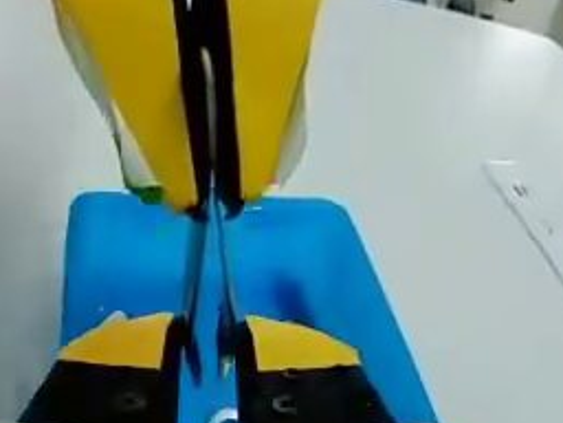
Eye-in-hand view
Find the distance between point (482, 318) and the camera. Roughly 26.2 cm.
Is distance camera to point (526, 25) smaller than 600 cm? yes
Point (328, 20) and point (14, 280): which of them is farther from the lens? Point (328, 20) is further away.
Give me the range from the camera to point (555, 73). Approximately 69.3 cm.
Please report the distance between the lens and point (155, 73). Somewhere near 6.9 cm.
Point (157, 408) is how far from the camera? Depth: 7.7 cm.
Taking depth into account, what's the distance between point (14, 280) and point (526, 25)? My estimate is 322.7 cm.
